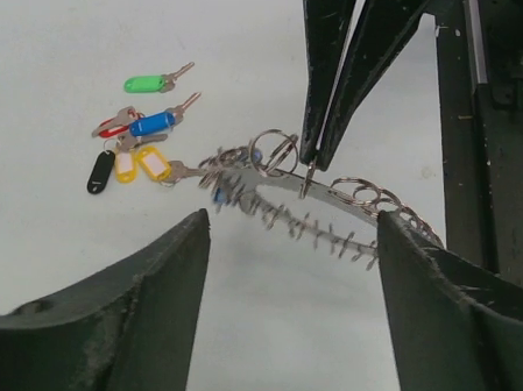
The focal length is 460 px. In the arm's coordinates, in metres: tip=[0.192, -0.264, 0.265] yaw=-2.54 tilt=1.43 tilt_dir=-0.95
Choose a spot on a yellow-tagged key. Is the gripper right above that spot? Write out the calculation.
Yellow-tagged key: pixel (154, 163)
Going straight down, the gripper lands at: (325, 352)
Gap right in the picture ≈ -0.169 m
Gap up in the picture ≈ 0.184 m
Picture right, in the arm's axes = (cos(yaw), sin(yaw)) = (cos(-2.54), sin(-2.54)) = (-0.824, -0.566)
Picture up, in the arm's axes = (-sin(yaw), cos(yaw)) = (0.566, -0.824)
Move = gap right · picture right + gap up · picture up = -0.169 · (-0.824, -0.566) + 0.184 · (0.566, -0.824) = (0.243, -0.056) m
New position = tip + move = (0.192, -0.264) + (0.243, -0.056) = (0.435, -0.320) m
Length of the move = √(0.243² + (-0.056)²) = 0.249 m
Lined up (within 0.02 m)? 0.249 ≥ 0.02, so no
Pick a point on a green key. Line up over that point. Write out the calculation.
Green key: pixel (146, 83)
Going straight down, the gripper lands at: (325, 352)
Gap right in the picture ≈ -0.195 m
Gap up in the picture ≈ 0.292 m
Picture right, in the arm's axes = (cos(yaw), sin(yaw)) = (cos(-2.54), sin(-2.54)) = (-0.824, -0.566)
Picture up, in the arm's axes = (-sin(yaw), cos(yaw)) = (0.566, -0.824)
Move = gap right · picture right + gap up · picture up = -0.195 · (-0.824, -0.566) + 0.292 · (0.566, -0.824) = (0.326, -0.130) m
New position = tip + move = (0.192, -0.264) + (0.326, -0.130) = (0.518, -0.394) m
Length of the move = √(0.326² + (-0.130)²) = 0.351 m
Lined up to begin with (within 0.02 m)? 0.351 ≥ 0.02, so no
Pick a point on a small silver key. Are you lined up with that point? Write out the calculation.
Small silver key: pixel (171, 77)
Going straight down, the gripper lands at: (325, 352)
Gap right in the picture ≈ -0.167 m
Gap up in the picture ≈ 0.300 m
Picture right, in the arm's axes = (cos(yaw), sin(yaw)) = (cos(-2.54), sin(-2.54)) = (-0.824, -0.566)
Picture up, in the arm's axes = (-sin(yaw), cos(yaw)) = (0.566, -0.824)
Move = gap right · picture right + gap up · picture up = -0.167 · (-0.824, -0.566) + 0.300 · (0.566, -0.824) = (0.307, -0.153) m
New position = tip + move = (0.192, -0.264) + (0.307, -0.153) = (0.499, -0.417) m
Length of the move = √(0.307² + (-0.153)²) = 0.343 m
Lined up (within 0.02 m)? 0.343 ≥ 0.02, so no
